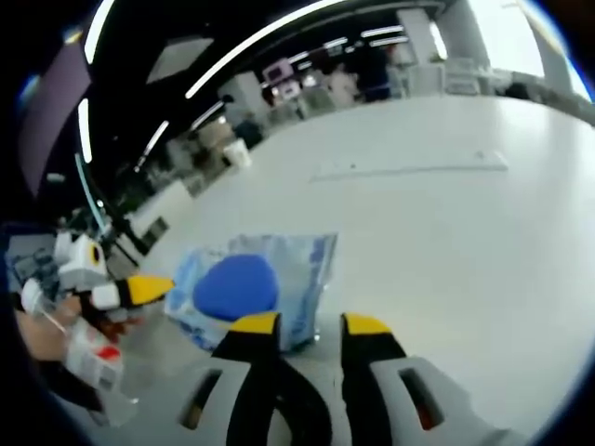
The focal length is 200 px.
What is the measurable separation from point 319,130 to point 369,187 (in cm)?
42.4

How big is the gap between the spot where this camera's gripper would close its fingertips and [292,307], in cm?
2.5

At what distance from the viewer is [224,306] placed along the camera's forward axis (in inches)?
6.40

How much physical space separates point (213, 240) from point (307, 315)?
9.37 inches

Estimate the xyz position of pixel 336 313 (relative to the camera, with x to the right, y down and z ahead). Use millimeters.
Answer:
(21, 64, 133)

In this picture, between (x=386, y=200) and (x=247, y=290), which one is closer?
(x=247, y=290)

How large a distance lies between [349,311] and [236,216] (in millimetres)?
258

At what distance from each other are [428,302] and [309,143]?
47.0cm

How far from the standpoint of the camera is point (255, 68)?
10.629 feet

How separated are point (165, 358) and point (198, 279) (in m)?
0.11

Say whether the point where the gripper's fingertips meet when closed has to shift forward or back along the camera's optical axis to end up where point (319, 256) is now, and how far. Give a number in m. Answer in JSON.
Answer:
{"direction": "forward", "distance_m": 0.032}

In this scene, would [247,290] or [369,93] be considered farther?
[369,93]

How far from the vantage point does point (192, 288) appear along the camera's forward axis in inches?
8.03

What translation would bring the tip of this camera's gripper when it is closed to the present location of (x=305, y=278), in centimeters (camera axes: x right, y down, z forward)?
(-1.2, -1.4, 2.5)

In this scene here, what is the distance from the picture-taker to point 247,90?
3373 mm

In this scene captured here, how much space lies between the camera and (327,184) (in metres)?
0.28

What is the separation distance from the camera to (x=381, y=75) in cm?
162.8

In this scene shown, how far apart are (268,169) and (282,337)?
15.75 inches

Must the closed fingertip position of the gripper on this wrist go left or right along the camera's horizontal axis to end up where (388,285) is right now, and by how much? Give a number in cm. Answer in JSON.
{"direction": "right", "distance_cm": 4.9}

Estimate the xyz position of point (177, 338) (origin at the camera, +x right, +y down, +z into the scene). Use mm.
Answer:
(-149, 129, 164)

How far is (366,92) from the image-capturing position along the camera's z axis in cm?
186.0

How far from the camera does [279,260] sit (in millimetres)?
181

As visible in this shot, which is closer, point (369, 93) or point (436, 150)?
point (436, 150)

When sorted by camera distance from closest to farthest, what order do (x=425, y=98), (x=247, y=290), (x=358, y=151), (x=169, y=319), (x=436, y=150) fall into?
1. (x=247, y=290)
2. (x=169, y=319)
3. (x=436, y=150)
4. (x=358, y=151)
5. (x=425, y=98)

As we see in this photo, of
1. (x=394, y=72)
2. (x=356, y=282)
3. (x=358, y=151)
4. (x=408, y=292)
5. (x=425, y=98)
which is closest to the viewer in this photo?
(x=408, y=292)

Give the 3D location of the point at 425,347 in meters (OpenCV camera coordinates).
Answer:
(0.072, 0.074, 0.087)

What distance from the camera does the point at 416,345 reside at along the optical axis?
0.300 feet
